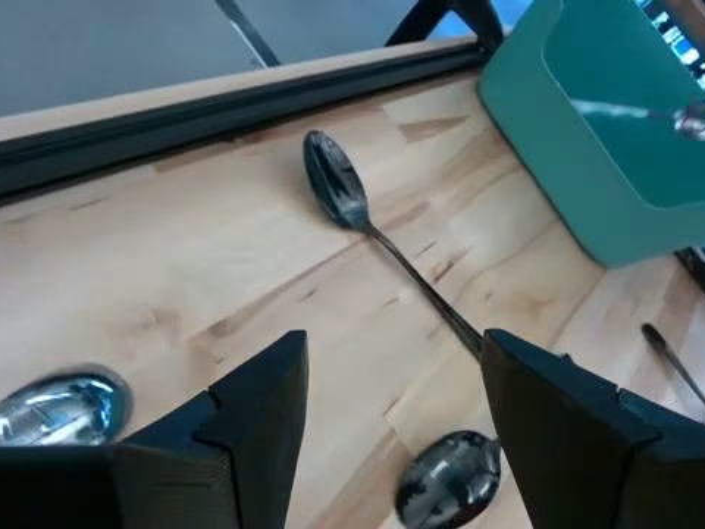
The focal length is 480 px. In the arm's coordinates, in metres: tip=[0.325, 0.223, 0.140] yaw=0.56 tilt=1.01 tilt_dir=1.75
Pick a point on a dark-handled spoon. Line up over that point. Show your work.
Dark-handled spoon: at (451, 479)
Where the gripper would land: (214, 457)
Error right in the image ≈ 0.119 m
Error up in the image ≈ -0.005 m
Image right, in the arm's axes = (cos(yaw), sin(yaw)) = (cos(0.56), sin(0.56)) = (0.847, 0.531)
Image up, in the arm's axes = (-sin(yaw), cos(yaw)) = (-0.531, 0.847)
Move = error right × image right + error up × image up = 0.119 × (0.847, 0.531) + (-0.005) × (-0.531, 0.847) = (0.103, 0.059) m
Target = tip + move = (0.325, 0.223) + (0.103, 0.059) = (0.428, 0.282) m
Distance to move = √(0.103² + 0.059²) = 0.119 m
Lined up before moving (within 0.02 m)? 0.119 ≥ 0.02, so no
